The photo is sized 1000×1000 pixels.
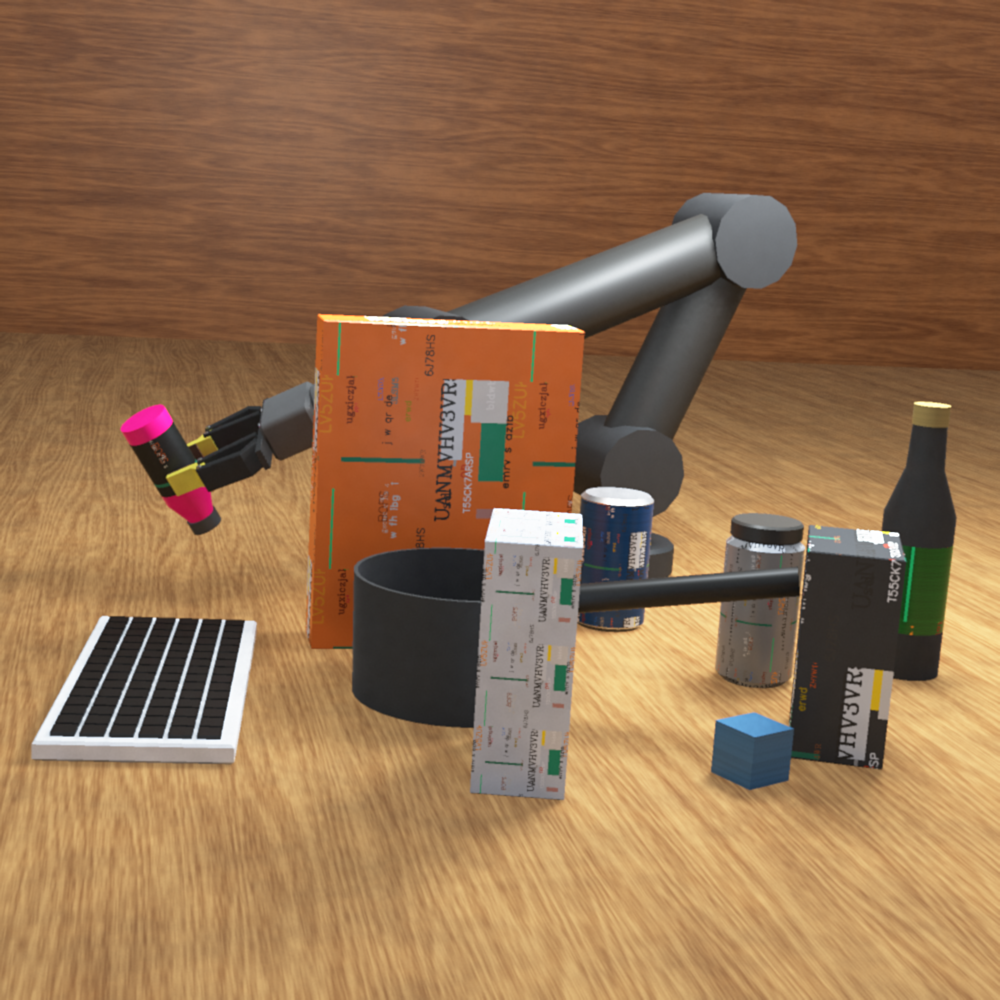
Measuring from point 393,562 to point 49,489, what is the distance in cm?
77.9

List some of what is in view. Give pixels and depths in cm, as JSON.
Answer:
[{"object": "can", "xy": [615, 549], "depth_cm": 137.3}]

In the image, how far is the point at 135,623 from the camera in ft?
4.157

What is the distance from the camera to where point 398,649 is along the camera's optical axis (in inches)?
43.98

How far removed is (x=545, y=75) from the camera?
3.777 metres

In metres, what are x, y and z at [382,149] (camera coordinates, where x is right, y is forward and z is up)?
(-0.284, 3.726, 0.847)

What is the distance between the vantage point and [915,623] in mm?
1290

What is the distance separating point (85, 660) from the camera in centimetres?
117.2

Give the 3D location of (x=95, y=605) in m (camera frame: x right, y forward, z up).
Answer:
(-0.361, 1.375, -0.094)

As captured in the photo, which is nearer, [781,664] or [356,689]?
[356,689]

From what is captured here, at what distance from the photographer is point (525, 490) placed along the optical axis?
4.249ft

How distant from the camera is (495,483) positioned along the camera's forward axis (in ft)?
4.227

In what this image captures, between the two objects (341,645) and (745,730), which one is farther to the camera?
(341,645)

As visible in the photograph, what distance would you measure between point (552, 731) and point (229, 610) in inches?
19.28

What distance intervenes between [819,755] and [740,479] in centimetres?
116.9

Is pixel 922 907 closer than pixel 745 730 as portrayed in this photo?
Yes

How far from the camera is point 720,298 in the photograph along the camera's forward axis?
156.9cm

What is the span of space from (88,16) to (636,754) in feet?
9.649
